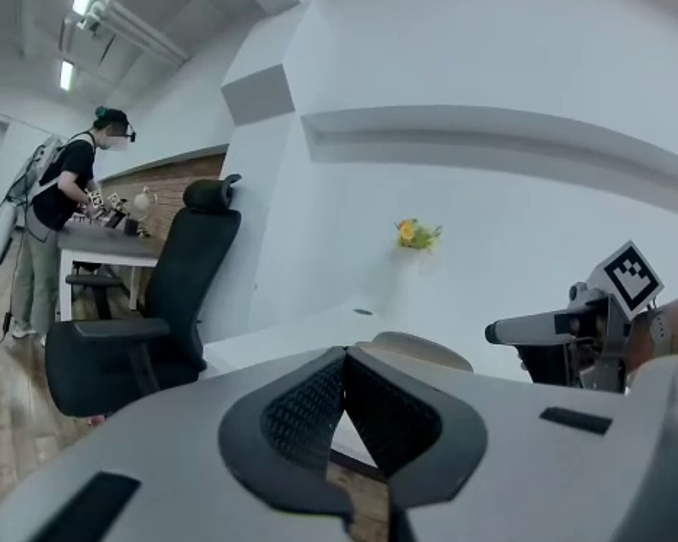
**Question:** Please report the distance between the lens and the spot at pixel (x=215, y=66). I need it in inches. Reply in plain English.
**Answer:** The camera sees the spot at pixel (x=215, y=66) at a depth of 49.4 in.

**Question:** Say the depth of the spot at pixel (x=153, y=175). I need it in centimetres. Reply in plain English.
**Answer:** From where the picture was taken, the spot at pixel (x=153, y=175) is about 172.5 cm away.

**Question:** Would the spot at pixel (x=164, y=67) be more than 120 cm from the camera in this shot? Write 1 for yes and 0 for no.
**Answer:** 1

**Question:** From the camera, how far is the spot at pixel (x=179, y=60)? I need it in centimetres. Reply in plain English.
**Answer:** The spot at pixel (x=179, y=60) sits 157.2 cm from the camera.

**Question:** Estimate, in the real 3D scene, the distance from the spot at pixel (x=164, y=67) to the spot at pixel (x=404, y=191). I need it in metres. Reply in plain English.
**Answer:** The segment joining the spot at pixel (x=164, y=67) and the spot at pixel (x=404, y=191) has a length of 3.831 m.

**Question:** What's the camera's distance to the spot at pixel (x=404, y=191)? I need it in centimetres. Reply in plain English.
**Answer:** From where the picture was taken, the spot at pixel (x=404, y=191) is about 77.6 cm away.

